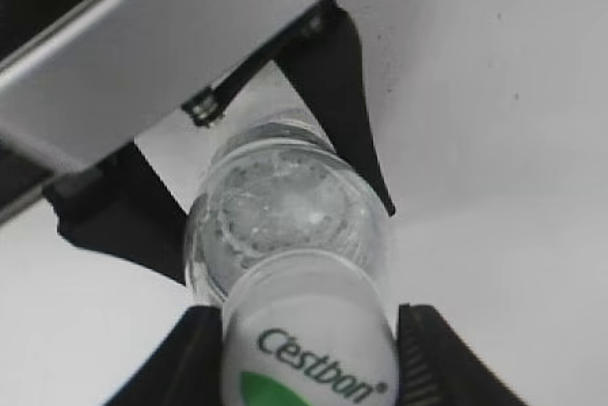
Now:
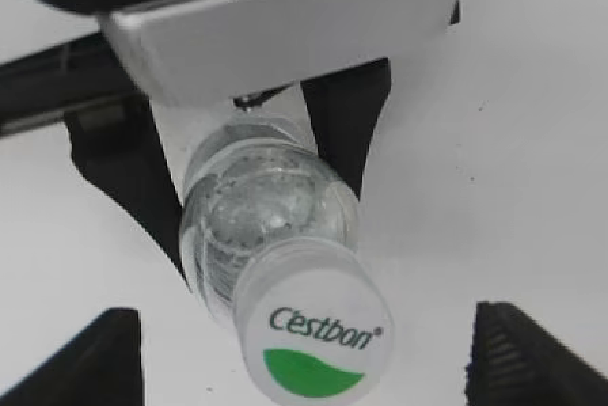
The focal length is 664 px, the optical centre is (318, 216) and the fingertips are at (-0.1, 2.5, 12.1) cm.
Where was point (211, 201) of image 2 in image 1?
[215, 222]
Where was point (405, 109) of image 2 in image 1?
[419, 42]
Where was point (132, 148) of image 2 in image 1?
[112, 201]
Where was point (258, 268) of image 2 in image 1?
[235, 299]
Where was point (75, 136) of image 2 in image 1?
[57, 207]
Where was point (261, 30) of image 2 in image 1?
[123, 55]
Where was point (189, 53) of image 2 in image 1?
[53, 112]
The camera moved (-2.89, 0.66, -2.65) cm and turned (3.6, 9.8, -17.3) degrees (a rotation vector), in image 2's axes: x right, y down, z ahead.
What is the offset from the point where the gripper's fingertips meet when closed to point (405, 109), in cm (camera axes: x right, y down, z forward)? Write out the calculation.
In image 1: (419, 42)
Lens distortion: small
Corrected for the turn = (419, 42) rotated by (-3.6, -9.8, 17.3) degrees = (345, 108)
Parallax in x = 345 - 405 = -60 px
Pixels from centre = 345 - 318 = 27 px
Depth = (focal length * move right - pixels from centre * move ahead) / parallax = (664 * (-2.89) - 27 * (-2.65)) / (-60) = (-1918.96 - (-71.55)) / (-60) = -1847.41 / (-60) = 30.8 cm
Right of the camera = (x - centre x) * depth / focal length = (405 - 318) * 30.8 / 664 = 4.0 cm
Down from the camera = (y - centre y) * depth / focal length = (109 - 216) * 30.8 / 664 = -5.0 cm
From the fingertips = (right, down, depth) - fingertips = (4.0, -5.0, 30.8) - (-0.1, 2.5, 12.1) = (4.1, -7.5, 18.7) cm
Is that point where the fingertips would close? no
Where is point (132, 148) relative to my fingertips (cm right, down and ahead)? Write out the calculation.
In image 1: (112, 201)
Lens distortion: small
Corrected for the turn = (112, 201) rotated by (-3.6, -9.8, 17.3) degrees = (-10, 160)
Parallax in x = -10 - 132 = -142 px
Pixels from centre = -10 - 318 = -328 px
Depth = (focal length * move right - pixels from centre * move ahead) / parallax = (664 * (-2.89) - (-328) * (-2.65)) / (-142) = (-1918.96 - 869.2) / (-142) = -2788.16 / (-142) = 19.6 cm
Right of the camera = (x - centre x) * depth / focal length = (132 - 318) * 19.6 / 664 = -5.5 cm
Down from the camera = (y - centre y) * depth / focal length = (148 - 216) * 19.6 / 664 = -2.0 cm
From the fingertips = (right, down, depth) - fingertips = (-5.5, -2.0, 19.6) - (-0.1, 2.5, 12.1) = (-5.4, -4.5, 7.5) cm
Is that point where the fingertips would close? no
